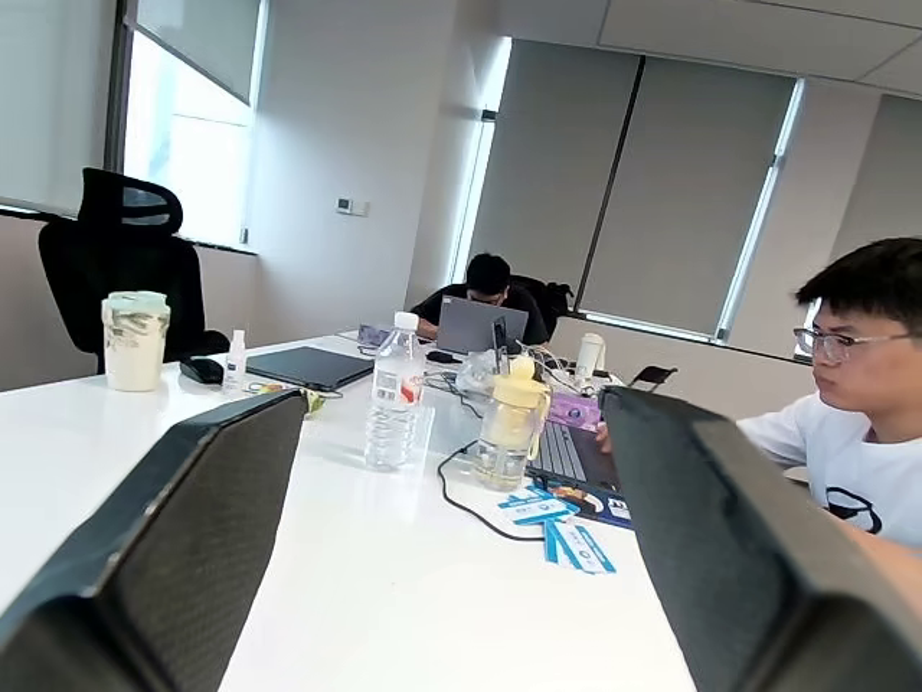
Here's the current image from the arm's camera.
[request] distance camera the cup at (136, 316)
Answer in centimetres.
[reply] Along the camera's viewing axis, the cup at (136, 316) is 64.9 cm out.
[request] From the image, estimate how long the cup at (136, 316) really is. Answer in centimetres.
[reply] The longest side of the cup at (136, 316) is approximately 15.3 cm.
